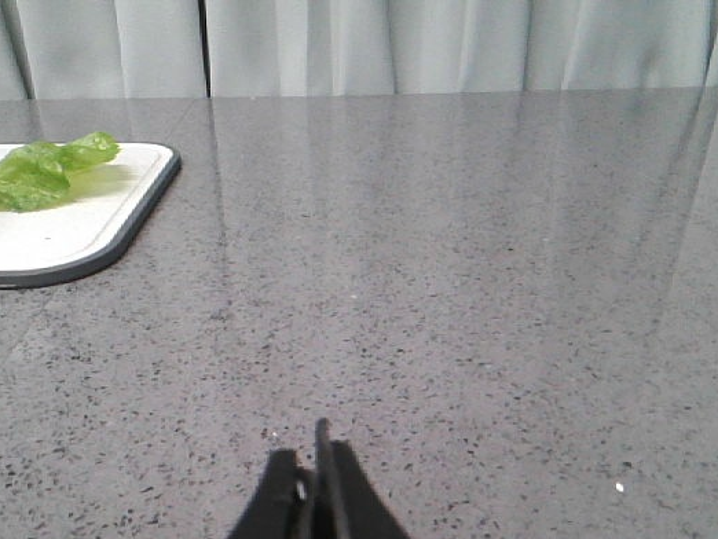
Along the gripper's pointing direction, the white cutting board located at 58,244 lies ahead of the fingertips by 268 millimetres.
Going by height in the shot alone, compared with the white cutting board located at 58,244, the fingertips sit lower.
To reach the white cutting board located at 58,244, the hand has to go left.
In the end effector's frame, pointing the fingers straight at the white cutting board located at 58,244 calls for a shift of 139 millimetres left and 25 millimetres down.
